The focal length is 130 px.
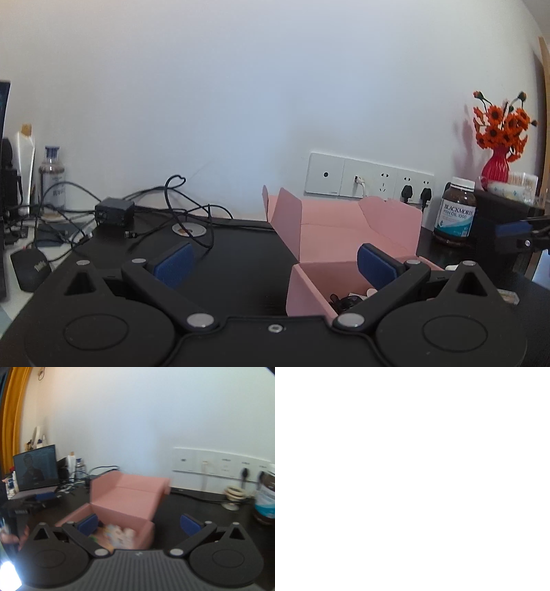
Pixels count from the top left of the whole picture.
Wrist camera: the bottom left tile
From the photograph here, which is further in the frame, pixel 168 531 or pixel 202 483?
pixel 202 483

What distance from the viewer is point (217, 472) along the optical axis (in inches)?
16.24

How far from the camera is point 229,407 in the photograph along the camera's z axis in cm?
30.7

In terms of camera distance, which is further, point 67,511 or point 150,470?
point 150,470

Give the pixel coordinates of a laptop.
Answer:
(36, 469)

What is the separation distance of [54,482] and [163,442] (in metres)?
0.637

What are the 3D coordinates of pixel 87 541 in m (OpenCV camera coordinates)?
(-0.029, 0.033, 0.065)

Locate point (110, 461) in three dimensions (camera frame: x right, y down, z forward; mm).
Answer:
(-149, -121, 652)

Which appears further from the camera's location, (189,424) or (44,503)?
(189,424)

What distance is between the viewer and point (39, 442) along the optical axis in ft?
2.716

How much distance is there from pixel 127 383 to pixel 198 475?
52.3 cm

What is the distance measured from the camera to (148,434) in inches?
19.86

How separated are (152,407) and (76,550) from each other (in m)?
0.538

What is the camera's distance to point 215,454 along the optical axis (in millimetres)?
397

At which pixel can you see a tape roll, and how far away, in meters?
(235, 494), 0.345 meters

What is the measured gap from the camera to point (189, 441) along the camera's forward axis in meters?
0.436

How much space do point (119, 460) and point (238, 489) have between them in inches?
21.40

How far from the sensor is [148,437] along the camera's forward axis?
1.672ft

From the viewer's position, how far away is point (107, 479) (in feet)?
1.161
